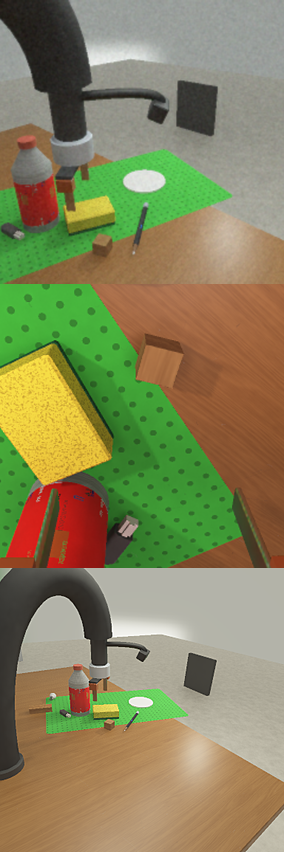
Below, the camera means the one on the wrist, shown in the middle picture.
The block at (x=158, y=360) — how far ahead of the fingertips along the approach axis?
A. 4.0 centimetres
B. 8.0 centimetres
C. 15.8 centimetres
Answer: B. 8.0 centimetres
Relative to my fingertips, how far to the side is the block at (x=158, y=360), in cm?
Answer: 1.1 centimetres right
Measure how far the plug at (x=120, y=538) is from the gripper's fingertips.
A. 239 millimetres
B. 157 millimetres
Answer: B. 157 millimetres
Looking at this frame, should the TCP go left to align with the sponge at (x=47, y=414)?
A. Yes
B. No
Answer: A. Yes
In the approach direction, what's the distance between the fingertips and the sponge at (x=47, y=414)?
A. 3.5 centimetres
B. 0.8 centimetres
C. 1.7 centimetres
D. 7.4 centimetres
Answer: D. 7.4 centimetres
